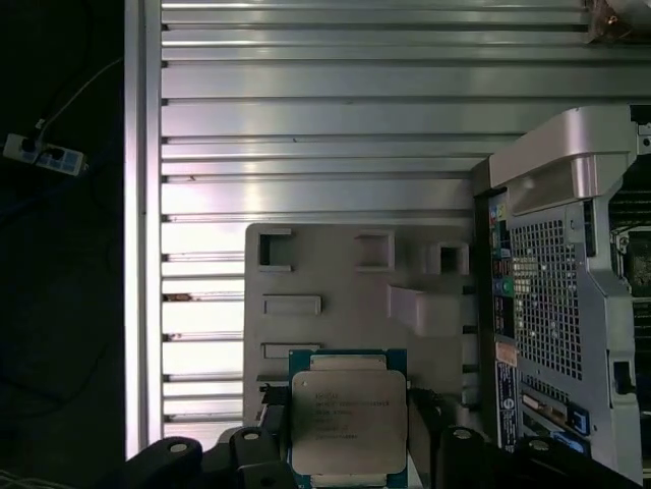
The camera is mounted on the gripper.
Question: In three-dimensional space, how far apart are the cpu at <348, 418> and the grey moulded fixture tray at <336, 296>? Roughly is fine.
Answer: It comes to 25 centimetres.

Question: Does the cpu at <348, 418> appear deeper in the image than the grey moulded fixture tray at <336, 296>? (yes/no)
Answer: no

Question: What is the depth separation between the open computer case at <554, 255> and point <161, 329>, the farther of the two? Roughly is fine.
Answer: My estimate is 11 centimetres.

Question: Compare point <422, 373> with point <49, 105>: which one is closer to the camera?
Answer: Point <422, 373> is closest.

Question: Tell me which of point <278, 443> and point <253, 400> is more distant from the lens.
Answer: Point <253, 400> is further away.

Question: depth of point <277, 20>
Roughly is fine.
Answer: 42 centimetres.

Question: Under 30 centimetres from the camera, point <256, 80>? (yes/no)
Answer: no

